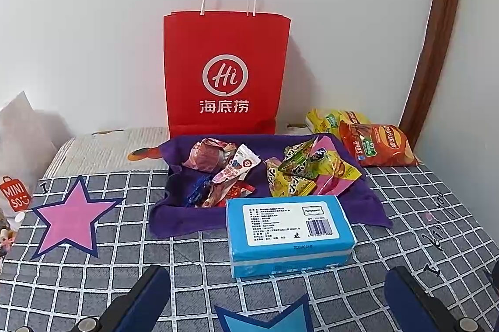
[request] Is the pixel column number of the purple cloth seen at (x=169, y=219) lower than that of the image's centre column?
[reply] yes
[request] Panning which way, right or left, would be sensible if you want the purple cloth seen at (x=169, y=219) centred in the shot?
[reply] left
